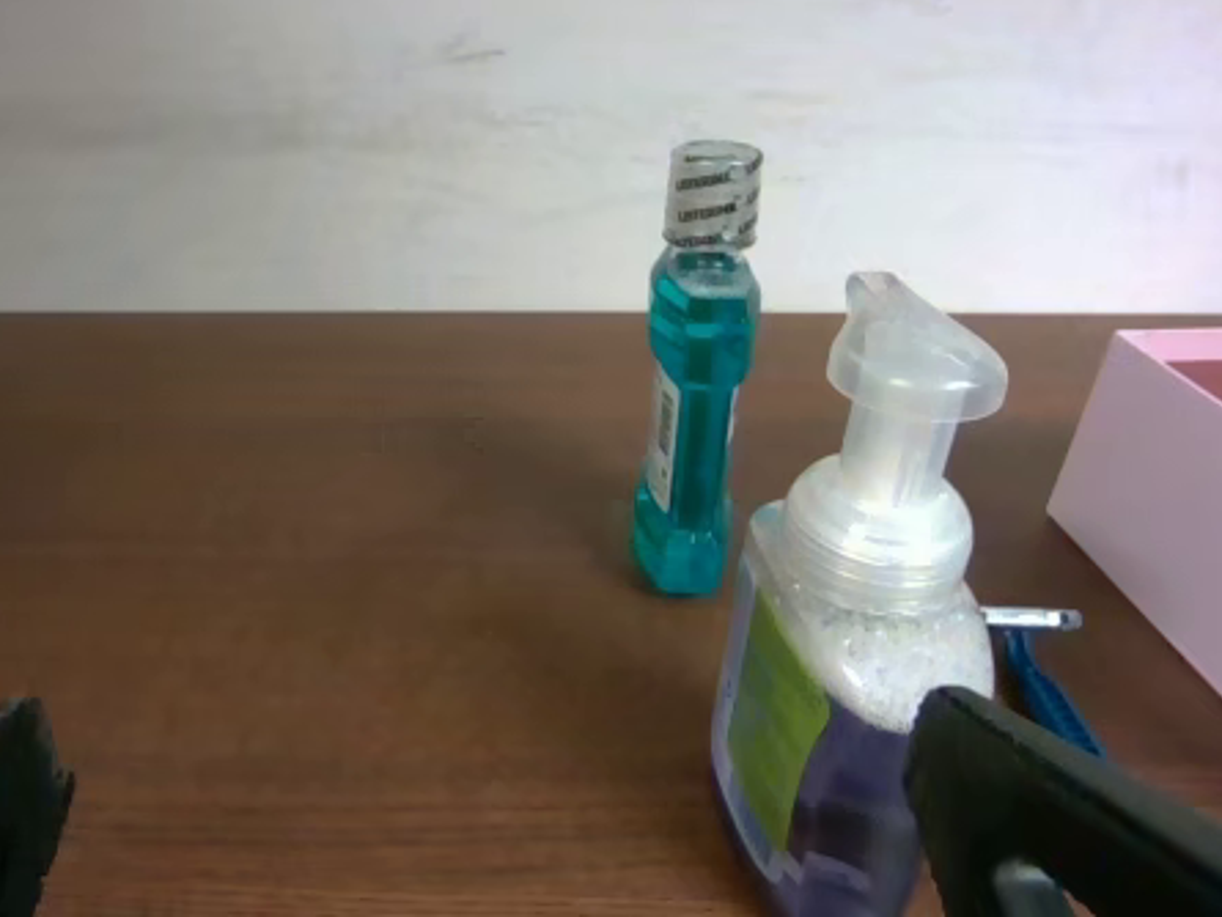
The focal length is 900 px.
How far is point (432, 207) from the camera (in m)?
0.593
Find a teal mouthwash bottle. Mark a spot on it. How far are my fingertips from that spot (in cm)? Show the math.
Where the fingertips would meet: pixel (484, 739), depth ≈ 9.5 cm
Teal mouthwash bottle: pixel (701, 281), depth ≈ 31.3 cm
Ahead = object depth - fingertip depth = 31.3 - 9.5 = 21.8 cm
Right of the fingertips ≈ 7.4 cm
Down from the fingertips ≈ -8.4 cm
Straight-line distance = √(ahead² + right² + down²) = √(21.8² + 7.4² + (-8.4)²) = 24.5 cm
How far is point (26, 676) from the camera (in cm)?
32.9
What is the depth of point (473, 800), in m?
0.282
